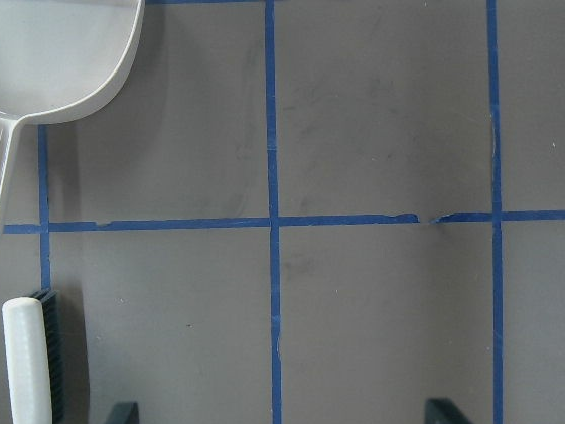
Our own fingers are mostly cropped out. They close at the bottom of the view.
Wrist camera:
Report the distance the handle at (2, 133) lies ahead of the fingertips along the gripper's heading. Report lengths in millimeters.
285 millimeters

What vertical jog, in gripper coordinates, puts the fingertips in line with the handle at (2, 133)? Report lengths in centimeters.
13 centimeters up

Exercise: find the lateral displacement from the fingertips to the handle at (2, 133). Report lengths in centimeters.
24 centimeters to the left

